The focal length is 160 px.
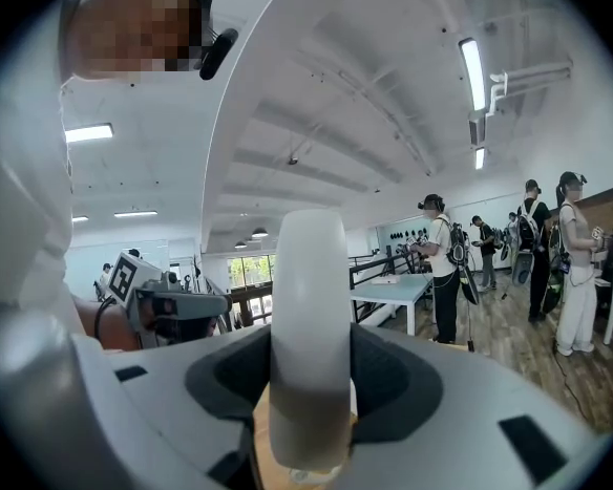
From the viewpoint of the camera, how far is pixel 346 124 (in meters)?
2.596

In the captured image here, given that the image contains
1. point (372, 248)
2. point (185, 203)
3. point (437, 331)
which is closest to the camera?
point (437, 331)

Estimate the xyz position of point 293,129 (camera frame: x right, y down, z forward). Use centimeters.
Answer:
(-24.5, -206.1, 248.6)

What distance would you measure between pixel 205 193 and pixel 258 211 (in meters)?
4.355

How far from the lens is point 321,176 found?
15.132 feet

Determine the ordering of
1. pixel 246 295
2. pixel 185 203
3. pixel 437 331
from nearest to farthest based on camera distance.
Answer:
pixel 246 295
pixel 437 331
pixel 185 203

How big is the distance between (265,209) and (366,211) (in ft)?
13.543

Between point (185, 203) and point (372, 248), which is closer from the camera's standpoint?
point (185, 203)

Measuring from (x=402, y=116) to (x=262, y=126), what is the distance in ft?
8.252

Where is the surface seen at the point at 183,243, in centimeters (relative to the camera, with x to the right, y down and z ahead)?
(-399.1, -5.6, 443.1)

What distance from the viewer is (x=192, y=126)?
204.3cm

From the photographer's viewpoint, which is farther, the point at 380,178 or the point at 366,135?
the point at 380,178

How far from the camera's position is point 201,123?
6.699 ft

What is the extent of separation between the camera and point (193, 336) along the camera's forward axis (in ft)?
0.621

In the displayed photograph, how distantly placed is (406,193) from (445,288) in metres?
4.910

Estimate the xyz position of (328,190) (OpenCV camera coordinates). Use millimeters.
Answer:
(797, -2054, 5758)

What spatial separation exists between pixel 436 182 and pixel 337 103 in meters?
4.347

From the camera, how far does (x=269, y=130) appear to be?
8.733 feet

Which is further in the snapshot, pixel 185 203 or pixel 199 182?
pixel 185 203

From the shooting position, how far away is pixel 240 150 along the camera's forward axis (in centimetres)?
307.5

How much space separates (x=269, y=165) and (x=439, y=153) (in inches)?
178.91

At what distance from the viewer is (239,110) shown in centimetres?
77.2

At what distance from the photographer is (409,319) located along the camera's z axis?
1161mm
